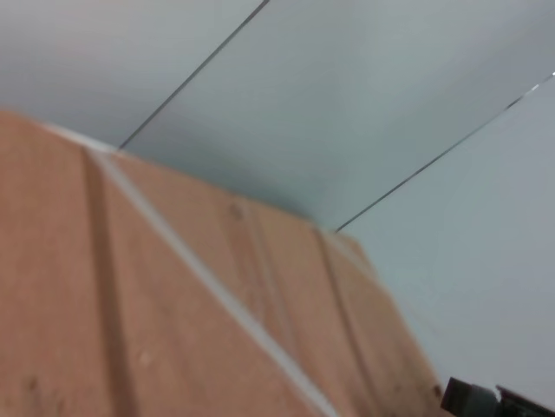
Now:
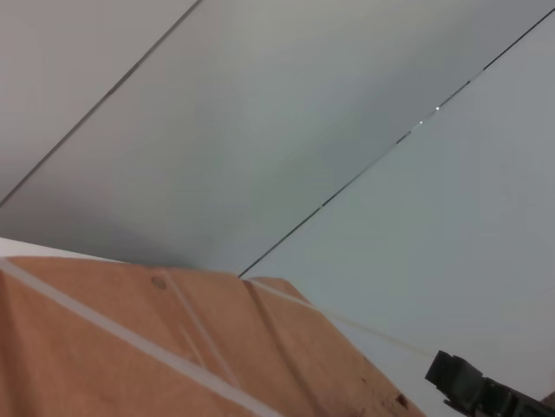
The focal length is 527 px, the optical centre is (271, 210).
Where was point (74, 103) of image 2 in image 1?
[211, 32]
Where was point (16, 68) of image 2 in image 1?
out of view
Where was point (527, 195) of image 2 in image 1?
out of view
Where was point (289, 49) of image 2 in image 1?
out of view
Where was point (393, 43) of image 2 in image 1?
out of view
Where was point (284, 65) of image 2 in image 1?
out of view
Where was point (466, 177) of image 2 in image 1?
out of view
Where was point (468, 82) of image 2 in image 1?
out of view
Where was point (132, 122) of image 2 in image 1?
[263, 54]
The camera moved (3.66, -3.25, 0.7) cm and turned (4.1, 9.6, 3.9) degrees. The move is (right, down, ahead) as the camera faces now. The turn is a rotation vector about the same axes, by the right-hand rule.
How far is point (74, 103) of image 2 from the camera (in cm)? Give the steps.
In image 1: (211, 32)
Lens distortion: small
Corrected for the turn = (211, 32) rotated by (-4.1, -9.6, -3.9) degrees = (110, 75)
Shift in x = 110 − 74 = 36 px
Pixels from centre = 110 − 271 = -161 px
Depth = (focal length × move right − pixels from centre × move ahead) ÷ shift = (527 × 3.66 − (-161) × 0.7) ÷ 36 = (1928.82 − (-112.7)) ÷ 36 = 2041.52 ÷ 36 = 56.7 cm
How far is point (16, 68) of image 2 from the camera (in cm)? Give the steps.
In image 1: out of view, so can't triangulate
Depth ≈ 52.3 cm
